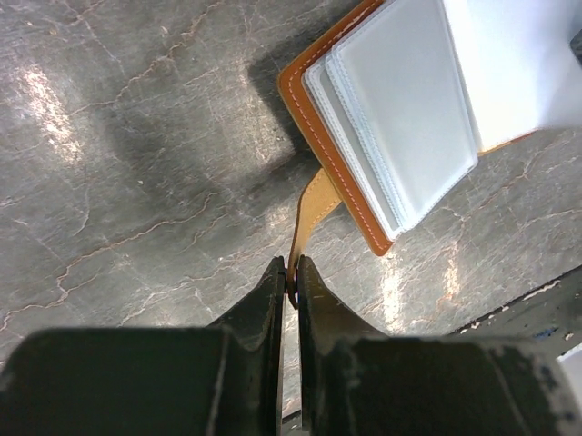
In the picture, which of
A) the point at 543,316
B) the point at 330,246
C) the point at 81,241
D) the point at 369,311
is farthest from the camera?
the point at 543,316

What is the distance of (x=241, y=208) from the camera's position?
159 millimetres

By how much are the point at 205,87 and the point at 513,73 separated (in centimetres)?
14.1

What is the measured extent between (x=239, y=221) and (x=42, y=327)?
92mm

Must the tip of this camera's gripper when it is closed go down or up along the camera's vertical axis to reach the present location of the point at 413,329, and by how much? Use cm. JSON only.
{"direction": "down", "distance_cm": 5.8}

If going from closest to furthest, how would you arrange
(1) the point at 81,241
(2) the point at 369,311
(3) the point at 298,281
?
1. (3) the point at 298,281
2. (1) the point at 81,241
3. (2) the point at 369,311

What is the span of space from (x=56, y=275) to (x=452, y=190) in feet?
0.662

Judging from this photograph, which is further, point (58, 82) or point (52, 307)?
point (52, 307)

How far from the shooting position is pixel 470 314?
271 mm

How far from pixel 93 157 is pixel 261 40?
0.248 feet

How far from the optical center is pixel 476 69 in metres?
0.164

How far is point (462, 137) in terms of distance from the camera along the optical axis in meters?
0.174

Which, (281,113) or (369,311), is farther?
(369,311)

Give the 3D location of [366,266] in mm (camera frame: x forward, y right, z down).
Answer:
(205, 40, 27)

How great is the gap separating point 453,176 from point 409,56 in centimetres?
6.4

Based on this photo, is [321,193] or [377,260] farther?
[377,260]

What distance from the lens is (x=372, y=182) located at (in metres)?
0.154

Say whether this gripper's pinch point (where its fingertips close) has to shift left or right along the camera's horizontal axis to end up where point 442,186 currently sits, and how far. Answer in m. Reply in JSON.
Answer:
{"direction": "right", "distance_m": 0.073}

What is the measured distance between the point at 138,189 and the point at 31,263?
0.049m

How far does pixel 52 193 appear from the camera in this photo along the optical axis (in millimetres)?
127

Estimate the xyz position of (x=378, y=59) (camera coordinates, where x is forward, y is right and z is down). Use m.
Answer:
(0.138, 0.032, -0.062)

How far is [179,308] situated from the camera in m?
0.167

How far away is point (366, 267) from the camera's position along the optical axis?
0.205 metres

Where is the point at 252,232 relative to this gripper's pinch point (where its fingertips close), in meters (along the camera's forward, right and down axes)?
(0.017, -0.019, -0.013)

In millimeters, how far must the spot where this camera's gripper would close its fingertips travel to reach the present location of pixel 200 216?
44

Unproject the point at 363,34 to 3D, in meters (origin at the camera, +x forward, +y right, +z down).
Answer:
(0.132, 0.025, -0.069)

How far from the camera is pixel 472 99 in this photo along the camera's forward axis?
0.560ft
